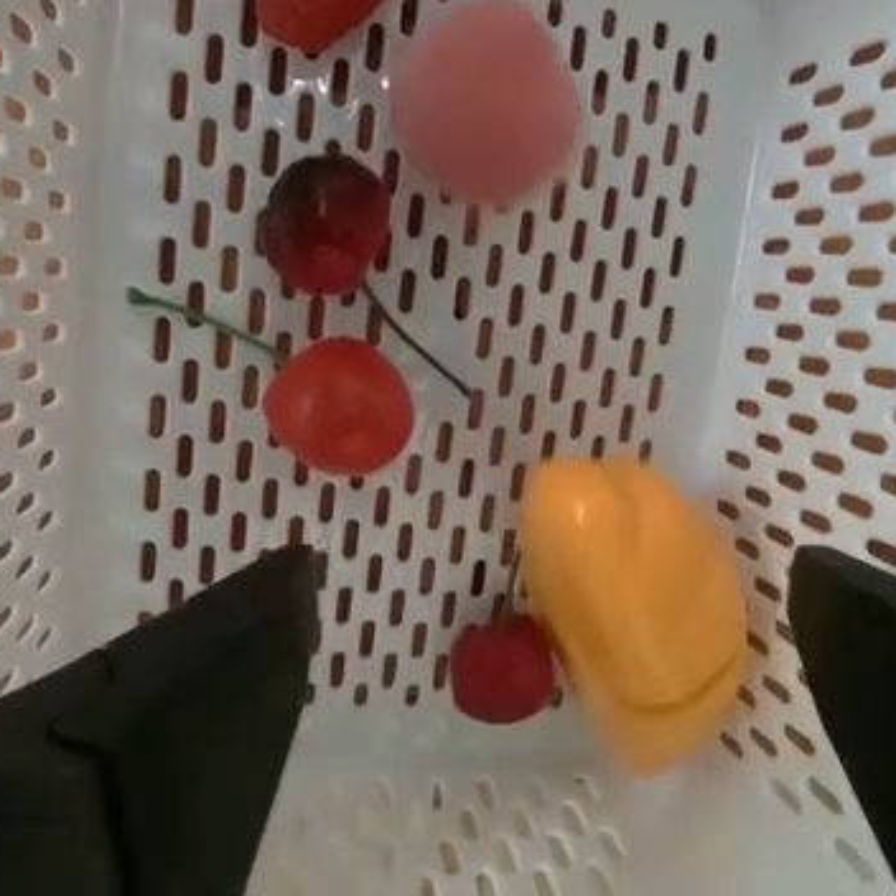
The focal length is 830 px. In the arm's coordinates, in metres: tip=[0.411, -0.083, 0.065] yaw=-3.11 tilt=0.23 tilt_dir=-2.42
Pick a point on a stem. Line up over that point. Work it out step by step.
Stem: at (426, 355)
Spot straight below the gripper: (489, 474)
Gap right in the picture ≈ -0.013 m
Gap up in the picture ≈ 0.025 m
Picture right, in the arm's axes = (cos(yaw), sin(yaw)) = (cos(-3.11), sin(-3.11)) = (-1.000, -0.032)
Picture up, in the arm's axes = (-sin(yaw), cos(yaw)) = (0.032, -1.000)
Move = gap right × picture right + gap up × picture up = -0.013 × (-1.000, -0.032) + 0.025 × (0.032, -1.000) = (0.014, -0.025) m
New position = tip + move = (0.411, -0.083) + (0.014, -0.025) = (0.425, -0.108) m
Distance to move = √(0.014² + (-0.025)²) = 0.029 m
Lined up before the move (within 0.02 m)? 0.029 ≥ 0.02, so no
